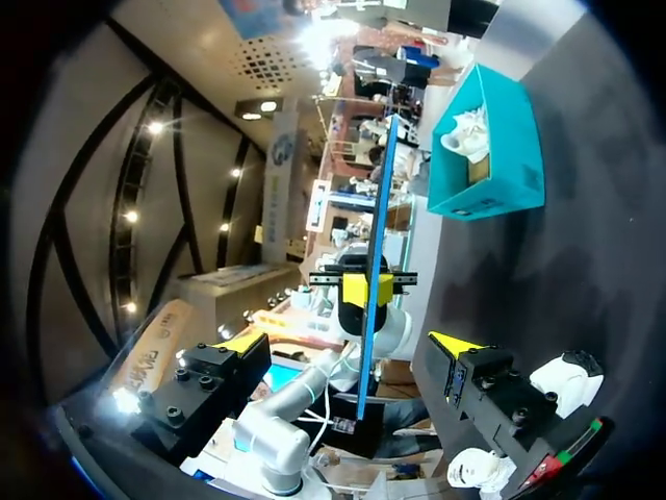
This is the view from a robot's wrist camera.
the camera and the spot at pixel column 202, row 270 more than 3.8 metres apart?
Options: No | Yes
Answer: Yes
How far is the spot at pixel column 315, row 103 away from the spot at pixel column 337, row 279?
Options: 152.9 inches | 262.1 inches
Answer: 262.1 inches
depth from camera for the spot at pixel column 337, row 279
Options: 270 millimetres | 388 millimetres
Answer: 270 millimetres
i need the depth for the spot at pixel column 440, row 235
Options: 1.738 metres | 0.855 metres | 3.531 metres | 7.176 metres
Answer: 0.855 metres
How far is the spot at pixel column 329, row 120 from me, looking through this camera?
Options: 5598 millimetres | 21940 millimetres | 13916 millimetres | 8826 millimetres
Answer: 5598 millimetres
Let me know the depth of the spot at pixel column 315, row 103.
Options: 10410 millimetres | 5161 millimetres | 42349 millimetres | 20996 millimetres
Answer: 5161 millimetres
